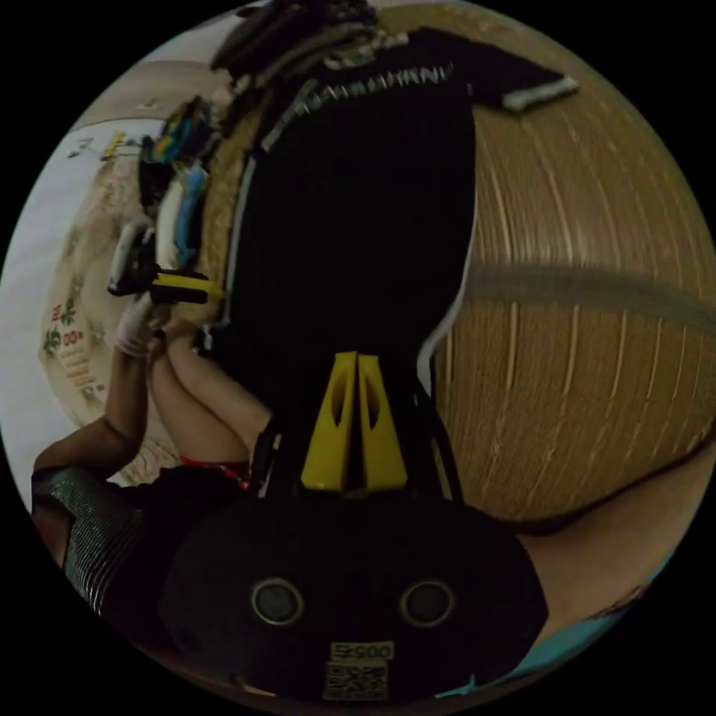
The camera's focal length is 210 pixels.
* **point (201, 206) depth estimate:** 54.5 cm
